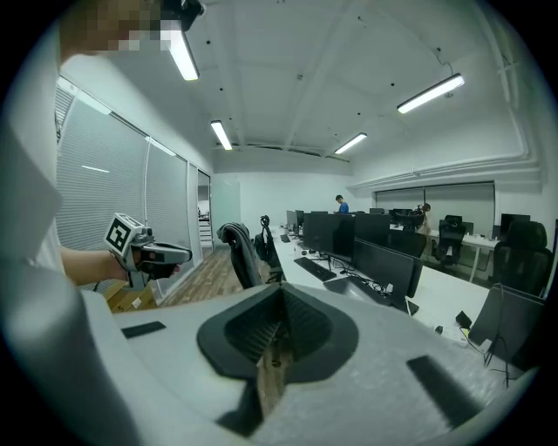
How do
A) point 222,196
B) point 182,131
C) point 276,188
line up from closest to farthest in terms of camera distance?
point 182,131 < point 222,196 < point 276,188

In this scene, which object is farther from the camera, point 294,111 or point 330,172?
point 330,172

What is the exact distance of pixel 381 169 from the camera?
3472 mm

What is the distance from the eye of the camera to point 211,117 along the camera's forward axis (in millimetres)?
2803

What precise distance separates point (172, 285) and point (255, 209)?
3167 mm

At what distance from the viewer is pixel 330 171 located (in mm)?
4856

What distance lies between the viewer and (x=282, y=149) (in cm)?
453.7

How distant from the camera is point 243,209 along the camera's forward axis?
4298 millimetres

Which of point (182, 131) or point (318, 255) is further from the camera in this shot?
point (182, 131)

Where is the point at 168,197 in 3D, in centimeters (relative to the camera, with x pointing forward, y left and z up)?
(186.8, 193.3, 37.9)

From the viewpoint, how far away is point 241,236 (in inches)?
36.35

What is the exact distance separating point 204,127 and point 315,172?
3980 millimetres

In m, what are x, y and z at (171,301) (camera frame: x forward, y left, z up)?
(1.442, 1.633, -1.246)

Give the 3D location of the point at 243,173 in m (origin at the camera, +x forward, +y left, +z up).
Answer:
(4.305, 1.252, 1.563)

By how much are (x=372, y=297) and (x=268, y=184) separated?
4.299 m

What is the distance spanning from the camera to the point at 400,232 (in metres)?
1.264

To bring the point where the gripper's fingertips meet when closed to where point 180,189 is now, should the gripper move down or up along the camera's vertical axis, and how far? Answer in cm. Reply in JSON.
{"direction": "up", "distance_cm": 64.5}

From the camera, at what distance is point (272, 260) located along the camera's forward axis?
2110 mm

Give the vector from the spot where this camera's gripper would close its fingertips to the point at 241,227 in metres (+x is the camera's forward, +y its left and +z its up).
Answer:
(0.908, 0.295, -0.016)

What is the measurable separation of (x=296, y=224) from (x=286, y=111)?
2.780 meters

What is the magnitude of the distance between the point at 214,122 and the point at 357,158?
5.021 meters

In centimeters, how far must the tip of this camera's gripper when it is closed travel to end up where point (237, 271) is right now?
76.3

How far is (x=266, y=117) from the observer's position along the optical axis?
2970mm

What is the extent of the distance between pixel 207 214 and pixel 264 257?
2962 mm

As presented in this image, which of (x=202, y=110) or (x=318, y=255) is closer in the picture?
(x=318, y=255)

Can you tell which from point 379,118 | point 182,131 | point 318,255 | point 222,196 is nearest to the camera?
point 318,255

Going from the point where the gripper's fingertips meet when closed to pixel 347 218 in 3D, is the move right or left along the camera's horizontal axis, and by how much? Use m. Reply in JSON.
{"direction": "right", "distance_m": 0.515}
